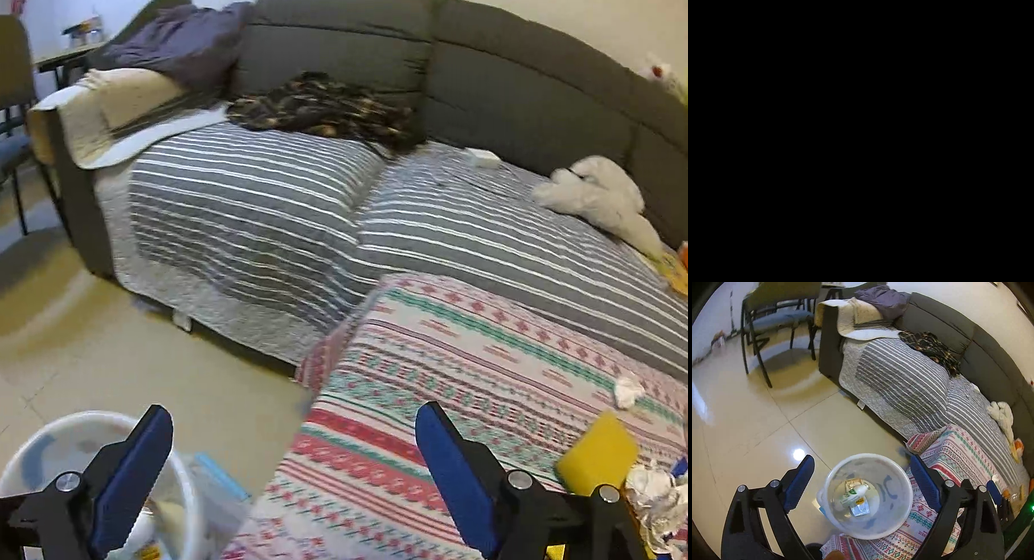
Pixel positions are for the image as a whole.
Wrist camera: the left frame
> Looking at this photo, what's the depth of the grey sofa at x=472, y=54 (centimetres)? Tell me briefly.
Along the camera's viewing axis, the grey sofa at x=472, y=54 is 71.7cm out.
> Looking at this photo, what's the depth of the dark garment at x=324, y=105 (centimetres)? Tell me briefly.
Along the camera's viewing axis, the dark garment at x=324, y=105 is 66.7cm out.
> Looking at this photo, what's the depth of the spot at x=487, y=111 (centimetres)? Tell me briefly.
Along the camera's viewing axis, the spot at x=487, y=111 is 73.4cm out.
